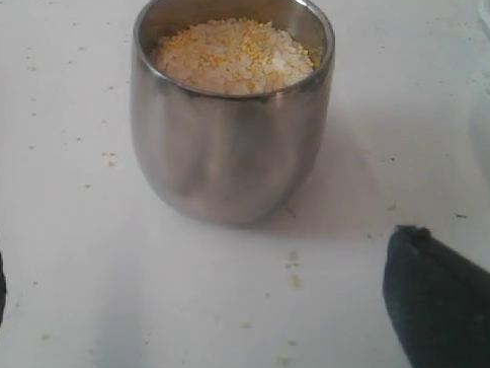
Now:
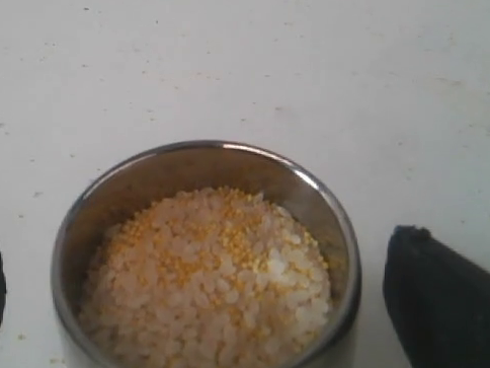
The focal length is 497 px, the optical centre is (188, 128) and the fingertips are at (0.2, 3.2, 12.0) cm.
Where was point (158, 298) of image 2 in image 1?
[199, 74]
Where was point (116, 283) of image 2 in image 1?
[169, 66]
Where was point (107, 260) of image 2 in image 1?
[161, 55]
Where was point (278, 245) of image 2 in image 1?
[280, 51]
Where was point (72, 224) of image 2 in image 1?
[142, 20]
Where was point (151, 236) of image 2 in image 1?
[191, 43]
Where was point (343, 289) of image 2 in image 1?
[321, 62]
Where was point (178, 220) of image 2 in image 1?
[210, 35]
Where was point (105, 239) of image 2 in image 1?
[158, 44]
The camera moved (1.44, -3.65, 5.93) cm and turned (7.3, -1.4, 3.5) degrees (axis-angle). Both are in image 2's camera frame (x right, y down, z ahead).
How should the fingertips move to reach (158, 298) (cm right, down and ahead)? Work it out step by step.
Same point in image 1: (199, 74)
Lens distortion: small
With the camera's turn undone = (199, 74) rotated by (-7.3, 1.4, -3.5) degrees = (210, 137)
Parallax in y = 137 − 298 = -161 px
Pixels from centre = 137 − 128 = 9 px
Depth = (focal length × move down − pixels from centre × move ahead) / parallax = (497 × (-3.65) − 9 × 5.93) / (-161) = (-1814.05 − 53.37) / (-161) = -1867.42 / (-161) = 11.6 cm
Right of the camera = (x − centre x) × depth / focal length = (158 − 188) × 11.6 / 497 = -0.7 cm
Down from the camera = (y − centre y) × depth / focal length = (298 − 128) × 11.6 / 497 = 4.0 cm
Offset = (right, down, depth) − fingertips = (-0.7, 4.0, 11.6) − (0.2, 3.2, 12.0) = (-0.9, 0.8, -0.4) cm
Would the fingertips close on that exact spot? yes
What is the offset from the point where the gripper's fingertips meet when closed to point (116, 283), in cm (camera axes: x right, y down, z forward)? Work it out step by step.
Same point in image 1: (169, 66)
Lens distortion: small
With the camera's turn undone = (169, 66) rotated by (-7.3, 1.4, -3.5) degrees = (179, 131)
Parallax in y = 131 − 283 = -152 px
Pixels from centre = 131 − 128 = 3 px
Depth = (focal length × move down − pixels from centre × move ahead) / parallax = (497 × (-3.65) − 3 × 5.93) / (-152) = (-1814.05 − 17.79) / (-152) = -1831.84 / (-152) = 12.1 cm
Right of the camera = (x − centre x) × depth / focal length = (116 − 188) × 12.1 / 497 = -1.8 cm
Down from the camera = (y − centre y) × depth / focal length = (283 − 128) × 12.1 / 497 = 3.8 cm
Offset = (right, down, depth) − fingertips = (-1.8, 3.8, 12.1) − (0.2, 3.2, 12.0) = (-2.0, 0.6, 0.1) cm
Would the fingertips close on that exact spot? yes
